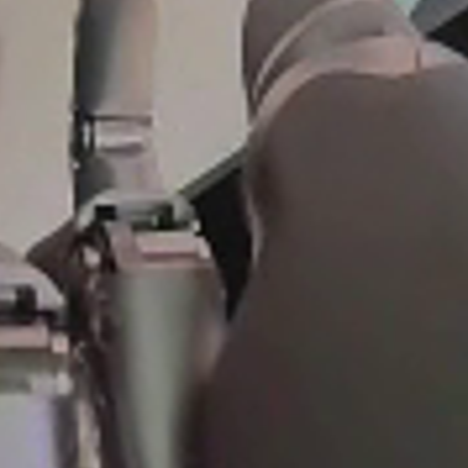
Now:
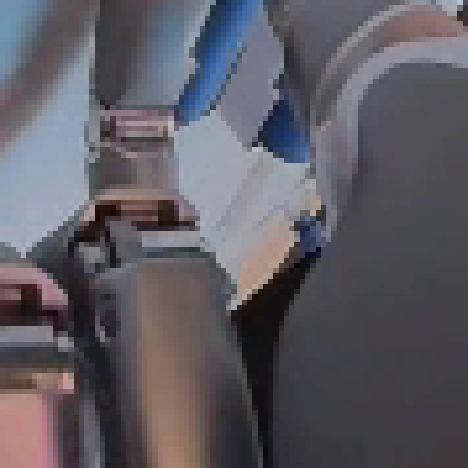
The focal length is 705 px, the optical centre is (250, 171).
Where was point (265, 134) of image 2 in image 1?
out of view
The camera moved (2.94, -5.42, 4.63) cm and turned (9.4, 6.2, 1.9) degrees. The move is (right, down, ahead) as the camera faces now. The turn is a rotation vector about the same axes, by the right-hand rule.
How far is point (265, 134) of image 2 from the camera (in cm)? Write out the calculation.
Match in image 1: out of view, so can't triangulate
Depth ~ 17.8 cm
